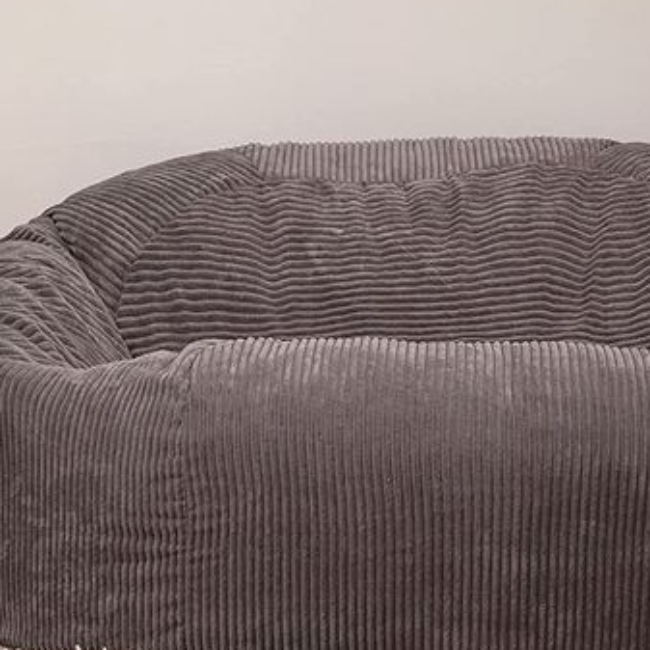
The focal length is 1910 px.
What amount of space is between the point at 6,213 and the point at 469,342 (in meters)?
1.21

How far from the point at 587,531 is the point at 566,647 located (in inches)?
7.0

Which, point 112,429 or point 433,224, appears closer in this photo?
point 112,429

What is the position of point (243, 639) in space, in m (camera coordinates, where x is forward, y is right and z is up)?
(2.85, -0.12, -0.46)

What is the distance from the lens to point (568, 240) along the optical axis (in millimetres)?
3627

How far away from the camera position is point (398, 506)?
2.78m

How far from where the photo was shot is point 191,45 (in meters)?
3.96

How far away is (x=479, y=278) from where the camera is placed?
11.8ft

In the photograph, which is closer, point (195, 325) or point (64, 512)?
point (64, 512)

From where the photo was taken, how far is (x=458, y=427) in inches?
110

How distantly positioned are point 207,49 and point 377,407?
1394 mm

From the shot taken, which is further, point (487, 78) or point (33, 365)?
point (487, 78)

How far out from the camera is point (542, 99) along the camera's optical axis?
4.02m

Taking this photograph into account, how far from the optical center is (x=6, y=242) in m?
3.50

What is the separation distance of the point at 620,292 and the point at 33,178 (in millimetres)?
1257

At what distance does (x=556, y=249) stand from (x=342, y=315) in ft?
1.41

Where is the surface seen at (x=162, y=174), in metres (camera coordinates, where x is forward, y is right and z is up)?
(3.72, -0.32, 0.29)

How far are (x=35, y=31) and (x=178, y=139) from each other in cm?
37

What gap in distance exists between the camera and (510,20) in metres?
3.99

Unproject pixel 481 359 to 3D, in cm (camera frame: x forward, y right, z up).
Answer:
(288, 24, -5)

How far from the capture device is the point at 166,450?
2.83 meters
